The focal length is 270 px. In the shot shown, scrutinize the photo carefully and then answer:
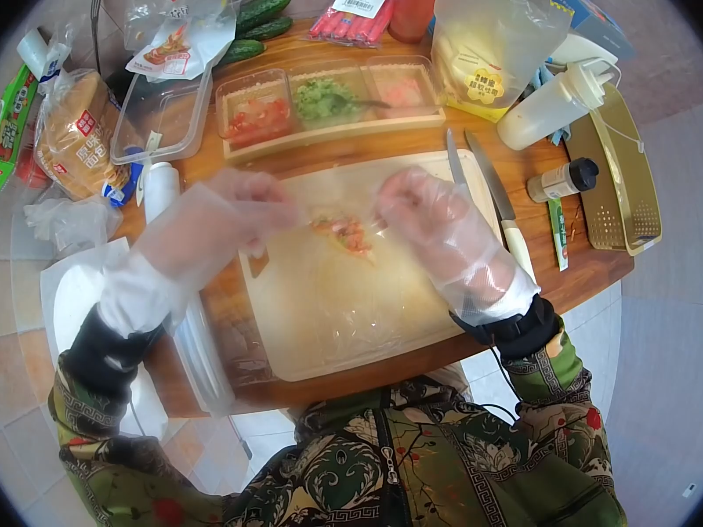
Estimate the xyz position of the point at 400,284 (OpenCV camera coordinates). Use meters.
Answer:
(0.058, 0.025, 0.323)

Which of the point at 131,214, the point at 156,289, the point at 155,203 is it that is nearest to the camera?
the point at 156,289

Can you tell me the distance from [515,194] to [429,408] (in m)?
0.330

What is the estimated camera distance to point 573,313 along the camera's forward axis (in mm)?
1136

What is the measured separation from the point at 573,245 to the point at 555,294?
0.314 ft

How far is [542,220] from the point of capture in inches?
13.57

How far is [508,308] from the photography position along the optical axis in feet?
0.681

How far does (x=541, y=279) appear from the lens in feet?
1.136

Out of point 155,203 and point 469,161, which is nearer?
point 155,203

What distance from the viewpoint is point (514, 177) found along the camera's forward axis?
13.38 inches

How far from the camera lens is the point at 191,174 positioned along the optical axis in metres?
0.303

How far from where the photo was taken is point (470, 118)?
1.098ft

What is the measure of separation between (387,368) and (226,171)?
285mm

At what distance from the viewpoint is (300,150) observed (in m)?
0.312

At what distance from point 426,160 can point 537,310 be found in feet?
0.733

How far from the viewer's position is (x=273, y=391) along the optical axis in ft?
1.020

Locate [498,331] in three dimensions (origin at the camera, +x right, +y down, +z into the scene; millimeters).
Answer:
(143, 65, 230)

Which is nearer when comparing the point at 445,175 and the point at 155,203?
the point at 155,203

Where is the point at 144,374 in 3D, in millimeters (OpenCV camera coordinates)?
(-278, 146, 260)

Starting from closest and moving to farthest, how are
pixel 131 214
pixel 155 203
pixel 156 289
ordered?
1. pixel 156 289
2. pixel 155 203
3. pixel 131 214

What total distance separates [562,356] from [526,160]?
0.301 meters

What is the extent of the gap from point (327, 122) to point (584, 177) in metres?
0.327
